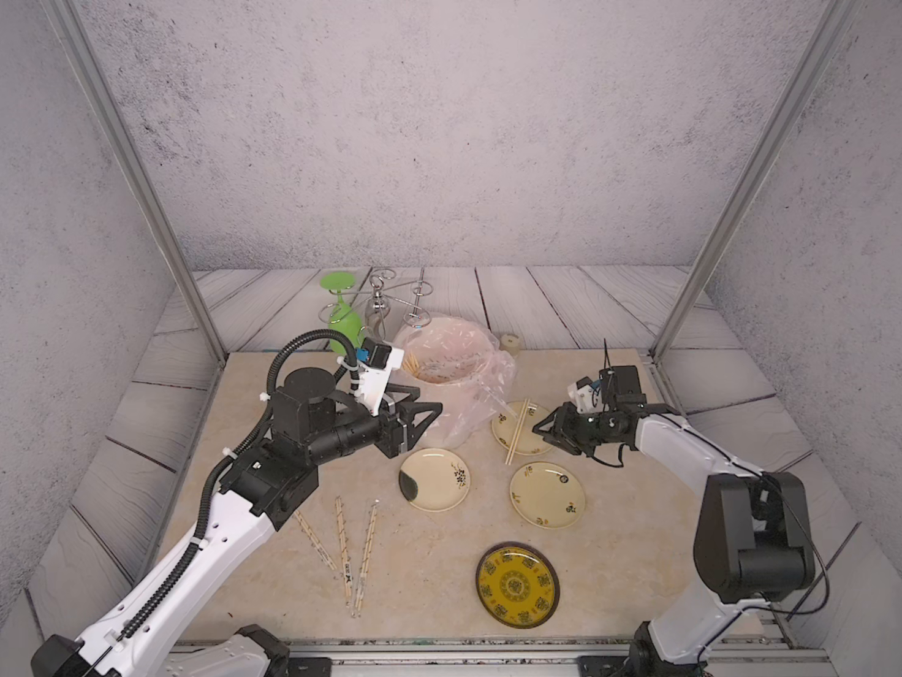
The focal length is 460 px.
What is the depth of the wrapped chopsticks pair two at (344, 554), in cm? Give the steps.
Edge pixels: (338, 498), (350, 610)
Physical size ~ 21.2 cm
Size in the image = sqrt((350 - 338)**2 + (610 - 498)**2) = 113 px
Distance = focal length * physical size / size in the image = 460 * 21.2 / 113 = 86.3 cm
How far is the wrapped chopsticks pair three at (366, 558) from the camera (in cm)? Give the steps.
Edge pixels: (355, 617), (377, 499)
Physical size ~ 22.3 cm
Size in the image = sqrt((377 - 355)**2 + (617 - 499)**2) = 120 px
Distance = focal length * physical size / size in the image = 460 * 22.3 / 120 = 85.5 cm
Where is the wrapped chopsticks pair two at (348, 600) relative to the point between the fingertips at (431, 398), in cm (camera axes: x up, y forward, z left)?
-36.6, 17.2, 14.1
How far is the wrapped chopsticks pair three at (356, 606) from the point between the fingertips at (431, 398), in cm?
42.9
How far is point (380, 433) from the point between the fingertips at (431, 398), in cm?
10.3
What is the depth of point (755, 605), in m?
0.52
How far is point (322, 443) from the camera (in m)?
0.55
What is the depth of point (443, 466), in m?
1.00
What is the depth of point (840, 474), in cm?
74.4
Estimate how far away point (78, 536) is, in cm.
74.6
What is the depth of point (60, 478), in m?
0.71
